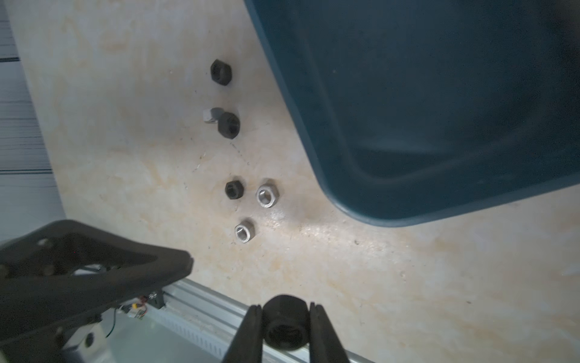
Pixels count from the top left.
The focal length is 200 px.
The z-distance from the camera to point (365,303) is 22.8 centimeters.
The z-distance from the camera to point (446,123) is 15.7 centimeters.
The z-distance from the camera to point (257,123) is 22.9 centimeters.
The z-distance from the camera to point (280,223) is 24.9 centimeters.
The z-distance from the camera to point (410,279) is 20.1 centimeters.
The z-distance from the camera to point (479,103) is 14.6 centimeters.
